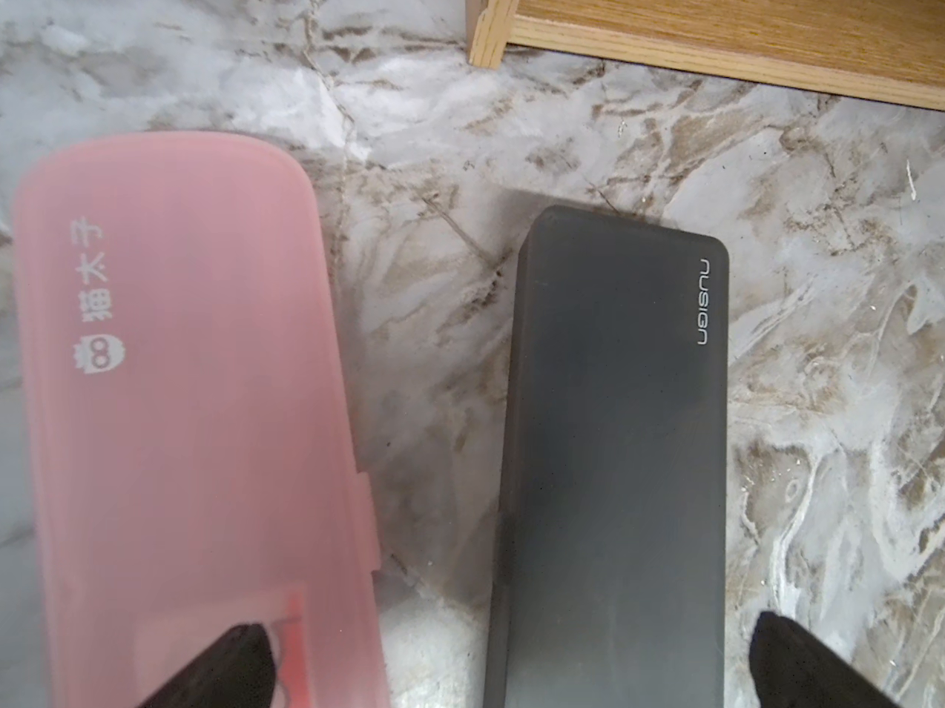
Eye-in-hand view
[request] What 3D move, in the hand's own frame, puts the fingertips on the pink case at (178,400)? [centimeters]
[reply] left by 8.5 cm, up by 2.3 cm, forward by 4.7 cm
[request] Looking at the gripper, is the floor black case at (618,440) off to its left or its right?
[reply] right
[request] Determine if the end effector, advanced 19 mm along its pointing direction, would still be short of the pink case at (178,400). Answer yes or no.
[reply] yes
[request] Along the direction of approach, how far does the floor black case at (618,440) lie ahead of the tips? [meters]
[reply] 0.060 m
